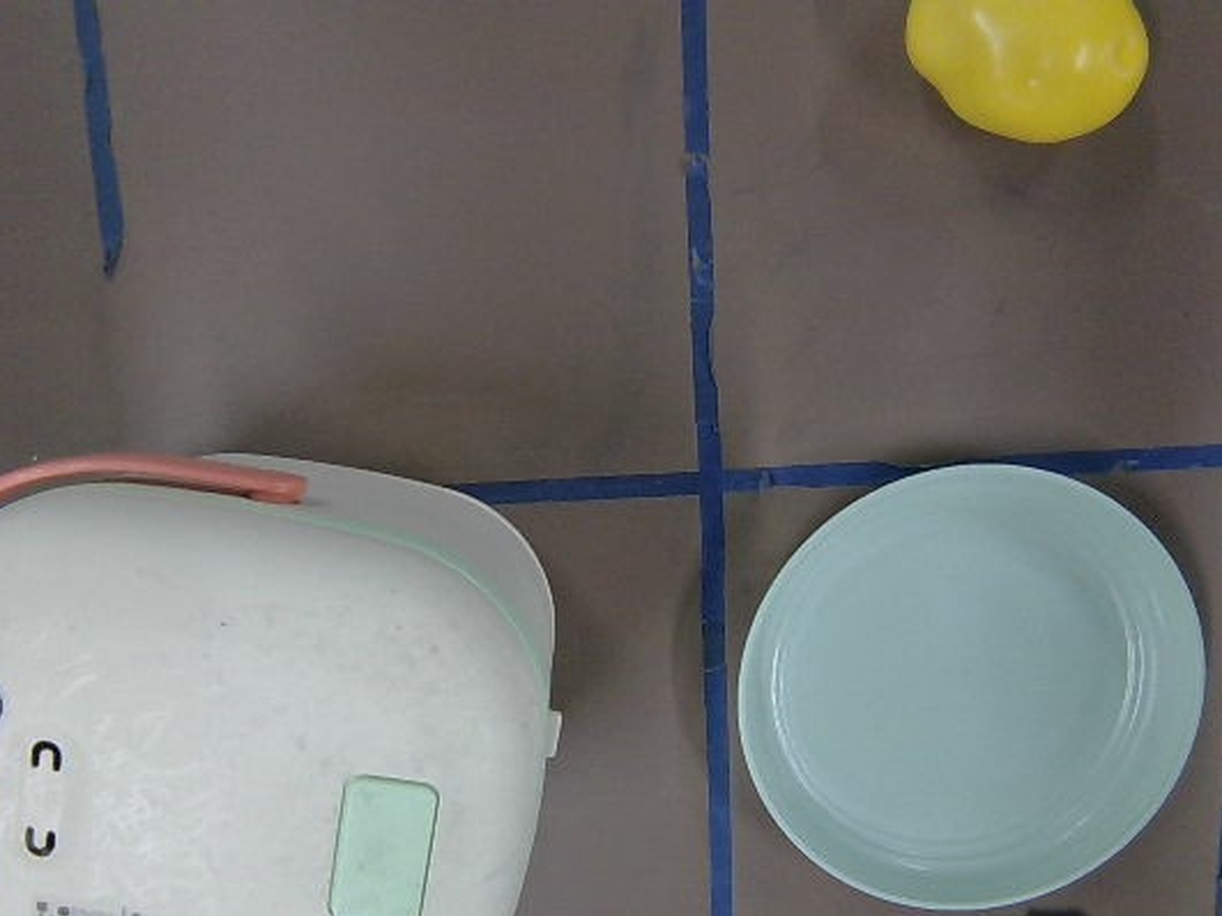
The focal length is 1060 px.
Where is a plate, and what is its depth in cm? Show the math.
Location: (972, 673)
Edges: (739, 687), (1202, 687)
Apparent size = 1202 - 739 = 463 px
Real size ~ 20.3 cm
Depth = focal length * real size / apparent size = 1060 * 20.3 / 463 = 46.5 cm
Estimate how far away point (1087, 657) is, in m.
0.47
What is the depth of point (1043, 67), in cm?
38.8
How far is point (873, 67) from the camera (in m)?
0.43
